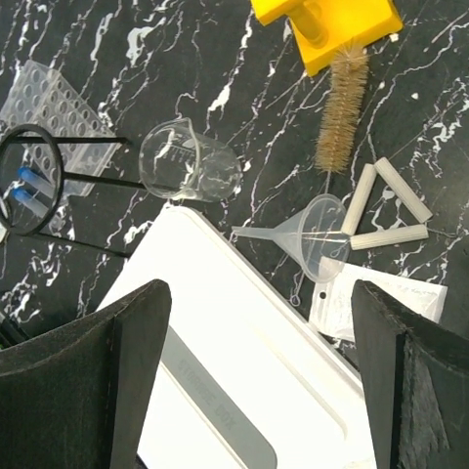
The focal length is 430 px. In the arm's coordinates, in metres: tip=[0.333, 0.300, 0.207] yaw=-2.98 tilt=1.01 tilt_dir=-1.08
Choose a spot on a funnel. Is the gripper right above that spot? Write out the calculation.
Funnel: at (298, 232)
Going straight down, the gripper lands at: (381, 274)
Error right in the picture ≈ -0.047 m
Error up in the picture ≈ 0.031 m
Picture right, in the arm's axes = (cos(yaw), sin(yaw)) = (cos(-2.98), sin(-2.98)) = (-0.987, -0.161)
Picture up, in the arm's axes = (-sin(yaw), cos(yaw)) = (0.161, -0.987)
Move = error right × picture right + error up × picture up = -0.047 × (-0.987, -0.161) + 0.031 × (0.161, -0.987) = (0.051, -0.023) m
Target = tip + move = (0.333, 0.300) + (0.051, -0.023) = (0.384, 0.277) m
Distance to move = √(0.051² + (-0.023)²) = 0.056 m
Lined up (within 0.02 m)? 0.056 ≥ 0.02, so no
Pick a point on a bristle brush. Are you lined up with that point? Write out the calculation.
Bristle brush: at (350, 63)
Going straight down, the gripper lands at: (381, 274)
Error right in the picture ≈ -0.013 m
Error up in the picture ≈ 0.153 m
Picture right, in the arm's axes = (cos(yaw), sin(yaw)) = (cos(-2.98), sin(-2.98)) = (-0.987, -0.161)
Picture up, in the arm's axes = (-sin(yaw), cos(yaw)) = (0.161, -0.987)
Move = error right × picture right + error up × picture up = -0.013 × (-0.987, -0.161) + 0.153 × (0.161, -0.987) = (0.037, -0.149) m
Target = tip + move = (0.333, 0.300) + (0.037, -0.149) = (0.370, 0.151) m
Distance to move = √(0.037² + (-0.149)²) = 0.154 m
Lined up (within 0.02 m)? 0.154 ≥ 0.02, so no
